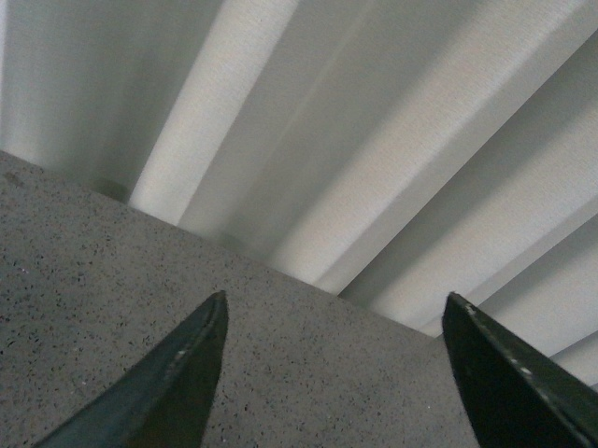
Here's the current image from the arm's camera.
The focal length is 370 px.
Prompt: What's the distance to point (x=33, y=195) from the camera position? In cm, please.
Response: Depth: 27.2 centimetres.

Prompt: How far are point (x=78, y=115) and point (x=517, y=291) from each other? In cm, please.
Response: Looks like 51.3 centimetres.

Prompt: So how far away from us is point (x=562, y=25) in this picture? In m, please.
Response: It's roughly 0.251 metres from the lens.

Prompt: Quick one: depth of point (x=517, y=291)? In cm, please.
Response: The depth is 46.8 centimetres.

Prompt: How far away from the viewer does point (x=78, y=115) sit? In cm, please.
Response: Its depth is about 29.3 centimetres.

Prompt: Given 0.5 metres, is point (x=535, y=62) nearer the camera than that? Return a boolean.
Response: True

